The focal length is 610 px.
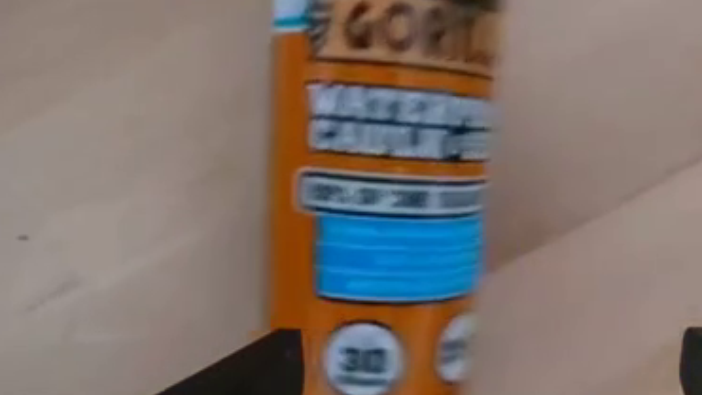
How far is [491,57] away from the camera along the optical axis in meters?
0.126

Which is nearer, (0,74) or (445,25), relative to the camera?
(445,25)

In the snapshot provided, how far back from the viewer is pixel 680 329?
6.63 inches

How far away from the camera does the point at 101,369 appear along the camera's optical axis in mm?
177

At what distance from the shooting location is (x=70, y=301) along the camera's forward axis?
0.573 ft

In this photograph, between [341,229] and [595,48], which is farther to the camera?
[595,48]

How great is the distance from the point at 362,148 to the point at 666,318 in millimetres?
113

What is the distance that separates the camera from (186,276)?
172 mm

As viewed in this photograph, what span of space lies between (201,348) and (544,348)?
0.098 m

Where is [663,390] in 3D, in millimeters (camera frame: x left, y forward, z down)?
(-95, 172, 59)

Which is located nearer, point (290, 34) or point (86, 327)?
point (290, 34)

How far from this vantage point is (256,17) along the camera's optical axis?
162 mm

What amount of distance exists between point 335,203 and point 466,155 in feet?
0.091

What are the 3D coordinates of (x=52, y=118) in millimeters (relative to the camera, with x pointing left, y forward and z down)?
(74, 168, -19)

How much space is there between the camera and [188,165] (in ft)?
0.551

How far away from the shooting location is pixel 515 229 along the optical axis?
16.7cm

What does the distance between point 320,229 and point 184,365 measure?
3.11 inches

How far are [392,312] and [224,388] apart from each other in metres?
0.048

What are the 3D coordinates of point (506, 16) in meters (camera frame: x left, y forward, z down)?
(-0.040, 0.159, -0.047)

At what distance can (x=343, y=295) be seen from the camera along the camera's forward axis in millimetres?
122
